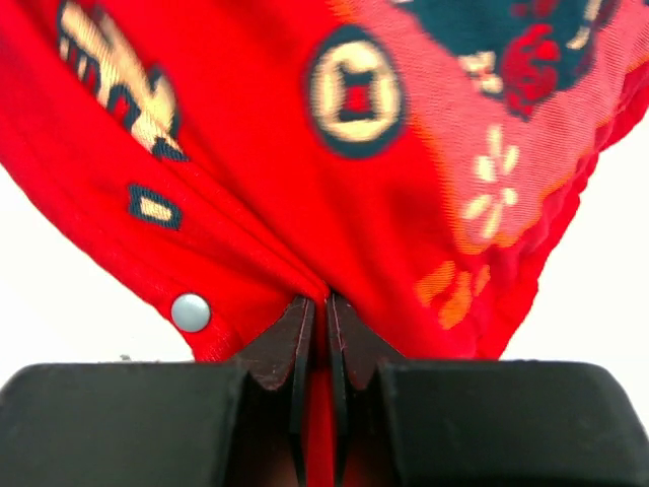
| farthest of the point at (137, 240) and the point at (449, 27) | point at (137, 240) |
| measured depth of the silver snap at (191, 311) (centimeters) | 13.7 |
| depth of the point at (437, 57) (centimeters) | 11.7 |
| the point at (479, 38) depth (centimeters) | 12.1 |
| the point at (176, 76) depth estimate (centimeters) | 12.4 |
